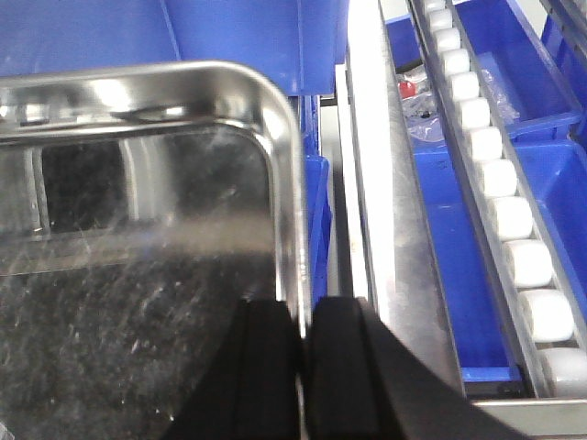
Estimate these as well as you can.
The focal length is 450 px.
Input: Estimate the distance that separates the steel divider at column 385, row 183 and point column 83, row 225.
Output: 17.9 cm
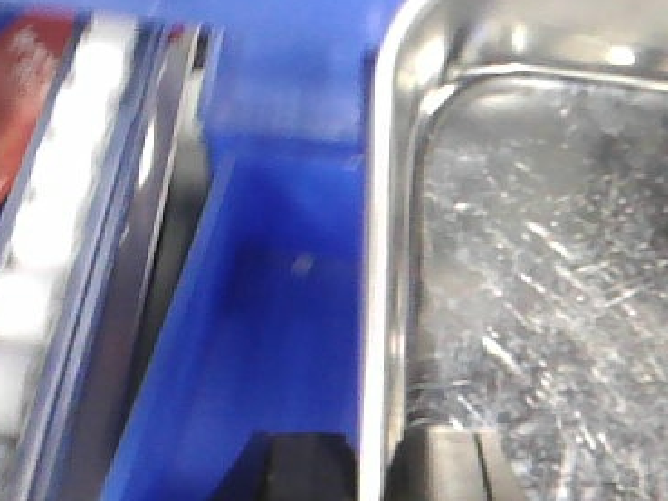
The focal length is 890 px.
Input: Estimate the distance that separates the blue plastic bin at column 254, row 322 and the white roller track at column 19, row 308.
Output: 53.3 cm
